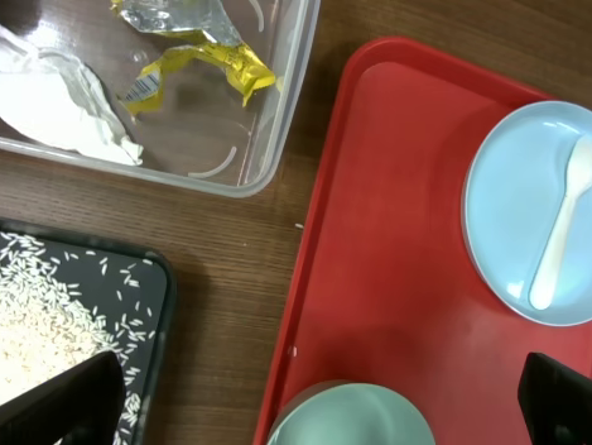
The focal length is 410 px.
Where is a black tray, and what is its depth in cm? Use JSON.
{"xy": [153, 285], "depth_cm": 27.2}
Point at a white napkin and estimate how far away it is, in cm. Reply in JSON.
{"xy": [59, 108], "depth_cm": 23.6}
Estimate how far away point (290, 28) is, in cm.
24.5
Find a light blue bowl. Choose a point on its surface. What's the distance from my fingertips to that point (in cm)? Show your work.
Where the fingertips would meet: at (320, 374), depth: about 9.5 cm
Light blue bowl: at (350, 424), depth: about 29.5 cm
Ahead = object depth - fingertip depth = 29.5 - 9.5 = 20.0 cm
Right of the fingertips: about 1.9 cm
Down from the fingertips: about 10.7 cm
Straight-line distance = sqrt(ahead^2 + right^2 + down^2) = sqrt(20.0^2 + 1.9^2 + 10.7^2) = 22.8 cm
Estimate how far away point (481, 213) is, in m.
0.335
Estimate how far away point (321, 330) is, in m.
0.300
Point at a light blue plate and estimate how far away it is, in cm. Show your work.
Pixel: (556, 209)
Opposite edges: (556, 101), (556, 325)
Span in the image = 325 - 101 = 224 px
Actual span: about 18.6 cm
Depth = focal length * actual span / span in the image = 410 * 18.6 / 224 = 34.0 cm
